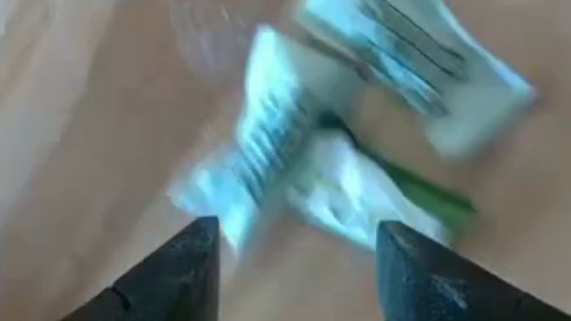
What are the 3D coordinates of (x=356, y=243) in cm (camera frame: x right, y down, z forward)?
(2.0, 2.4, 16.3)

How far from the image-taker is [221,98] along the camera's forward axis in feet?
0.530

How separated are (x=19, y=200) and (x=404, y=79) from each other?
124 mm

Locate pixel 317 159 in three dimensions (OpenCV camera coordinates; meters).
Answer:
(0.009, 0.000, 0.156)

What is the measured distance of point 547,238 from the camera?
0.160m

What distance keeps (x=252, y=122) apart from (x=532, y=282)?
0.093 metres

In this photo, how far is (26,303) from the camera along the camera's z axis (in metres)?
0.178

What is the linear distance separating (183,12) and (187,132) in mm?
35

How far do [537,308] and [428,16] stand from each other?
98 millimetres

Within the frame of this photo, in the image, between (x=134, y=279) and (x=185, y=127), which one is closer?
(x=134, y=279)

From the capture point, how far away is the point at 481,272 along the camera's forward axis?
8.4cm

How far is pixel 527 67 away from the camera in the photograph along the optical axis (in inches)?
6.01

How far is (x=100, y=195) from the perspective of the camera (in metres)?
0.170

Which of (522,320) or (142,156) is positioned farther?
(142,156)

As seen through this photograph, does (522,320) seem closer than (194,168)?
Yes

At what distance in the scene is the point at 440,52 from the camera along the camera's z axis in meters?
0.152

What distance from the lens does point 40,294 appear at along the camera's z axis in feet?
0.581

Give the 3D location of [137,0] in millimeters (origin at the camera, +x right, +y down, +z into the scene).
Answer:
(-43, -47, 159)

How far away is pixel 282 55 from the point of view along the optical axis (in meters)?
0.154

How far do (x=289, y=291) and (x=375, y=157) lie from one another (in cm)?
4.8

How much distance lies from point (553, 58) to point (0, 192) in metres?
0.169
